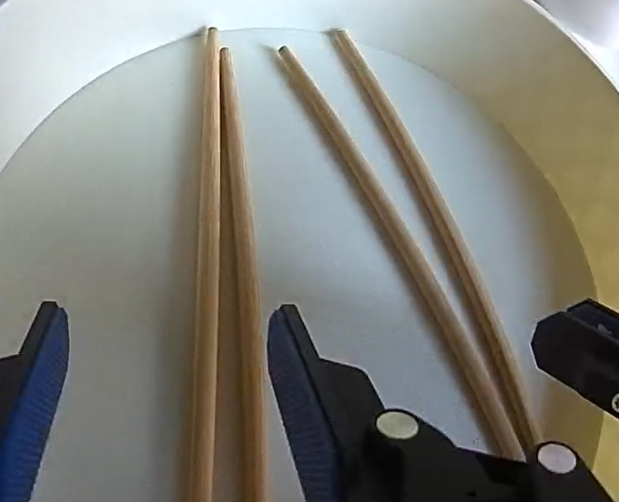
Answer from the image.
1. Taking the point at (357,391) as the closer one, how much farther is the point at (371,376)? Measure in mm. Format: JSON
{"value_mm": 94}
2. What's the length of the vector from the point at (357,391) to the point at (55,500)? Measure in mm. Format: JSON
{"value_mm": 105}
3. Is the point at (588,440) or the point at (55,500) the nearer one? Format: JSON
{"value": "point at (55,500)"}
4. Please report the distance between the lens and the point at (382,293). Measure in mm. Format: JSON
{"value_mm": 201}
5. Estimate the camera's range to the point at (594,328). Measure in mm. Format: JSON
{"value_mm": 150}
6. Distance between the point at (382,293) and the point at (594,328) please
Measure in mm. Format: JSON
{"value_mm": 79}
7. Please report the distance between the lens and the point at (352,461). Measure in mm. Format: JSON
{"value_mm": 80}
